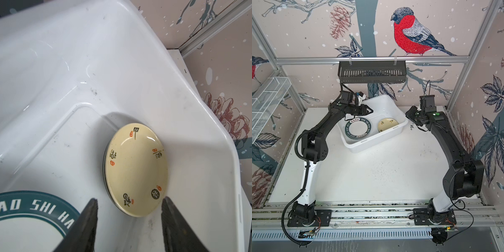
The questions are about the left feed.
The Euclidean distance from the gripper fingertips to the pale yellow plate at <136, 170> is 18.6 centimetres.
